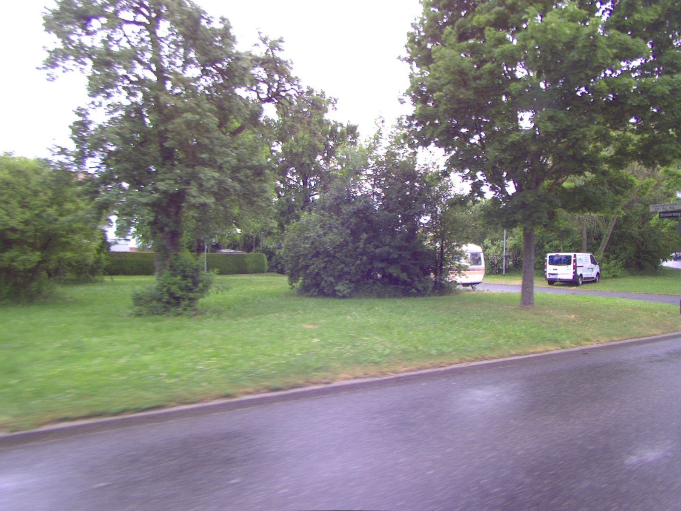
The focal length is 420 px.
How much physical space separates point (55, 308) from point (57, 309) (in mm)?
566

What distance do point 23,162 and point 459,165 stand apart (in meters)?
13.3

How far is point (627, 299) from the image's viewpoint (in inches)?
529

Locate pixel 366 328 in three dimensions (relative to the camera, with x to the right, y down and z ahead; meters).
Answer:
(0.45, 1.19, 7.13)

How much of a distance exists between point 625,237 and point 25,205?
36741mm

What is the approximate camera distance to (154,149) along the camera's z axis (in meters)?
9.90

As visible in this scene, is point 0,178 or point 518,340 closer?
point 518,340

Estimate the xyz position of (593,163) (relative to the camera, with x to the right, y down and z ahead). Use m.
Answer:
(5.87, -2.04, 9.62)

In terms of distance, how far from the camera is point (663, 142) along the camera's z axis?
9.31 m

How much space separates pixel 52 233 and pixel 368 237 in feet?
34.8

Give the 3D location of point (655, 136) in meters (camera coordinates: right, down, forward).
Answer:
(7.02, -2.56, 9.26)

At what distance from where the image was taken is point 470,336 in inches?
270

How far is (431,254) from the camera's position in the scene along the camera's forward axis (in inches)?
715

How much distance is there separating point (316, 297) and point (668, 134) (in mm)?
9732

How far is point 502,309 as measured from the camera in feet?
33.4

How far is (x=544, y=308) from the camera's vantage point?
10.6m

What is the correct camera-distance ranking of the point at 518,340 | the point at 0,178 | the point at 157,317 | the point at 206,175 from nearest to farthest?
1. the point at 518,340
2. the point at 157,317
3. the point at 206,175
4. the point at 0,178

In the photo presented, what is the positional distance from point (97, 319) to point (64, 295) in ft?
24.0

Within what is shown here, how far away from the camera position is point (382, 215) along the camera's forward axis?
15321mm

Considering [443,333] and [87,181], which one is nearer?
[443,333]

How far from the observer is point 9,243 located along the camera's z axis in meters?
13.6

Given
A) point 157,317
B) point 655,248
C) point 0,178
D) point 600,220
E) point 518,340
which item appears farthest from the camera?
point 655,248
